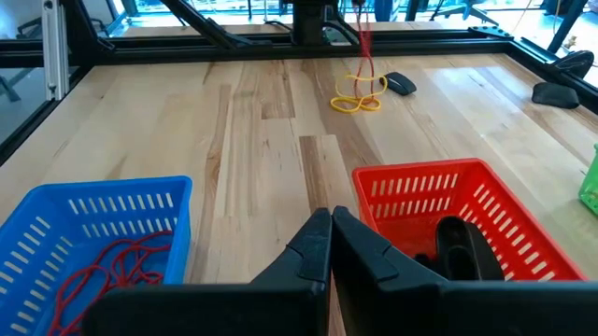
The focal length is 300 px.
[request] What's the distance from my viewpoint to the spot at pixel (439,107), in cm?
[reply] 41.4 centimeters
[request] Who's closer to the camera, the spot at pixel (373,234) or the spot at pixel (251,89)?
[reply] the spot at pixel (373,234)
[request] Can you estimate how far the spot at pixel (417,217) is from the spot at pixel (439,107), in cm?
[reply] 20.9 centimeters
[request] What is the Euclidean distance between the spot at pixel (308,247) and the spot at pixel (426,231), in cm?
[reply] 21.9 centimeters
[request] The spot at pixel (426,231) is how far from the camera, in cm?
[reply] 26.1 centimeters
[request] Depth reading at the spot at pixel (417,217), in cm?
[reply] 26.9 centimeters
